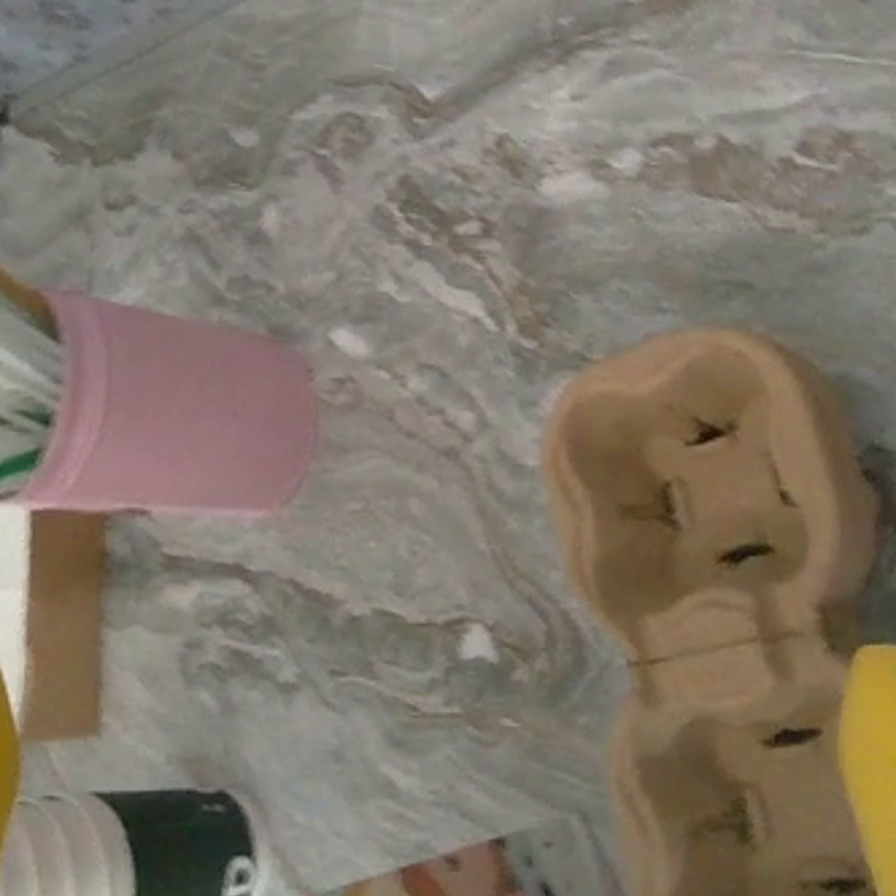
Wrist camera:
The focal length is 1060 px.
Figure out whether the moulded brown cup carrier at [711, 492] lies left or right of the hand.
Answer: right
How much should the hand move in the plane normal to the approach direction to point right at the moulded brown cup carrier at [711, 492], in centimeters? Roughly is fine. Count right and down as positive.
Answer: [11, 16]
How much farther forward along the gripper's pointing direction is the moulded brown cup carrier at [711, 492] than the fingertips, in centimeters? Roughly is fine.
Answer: 26
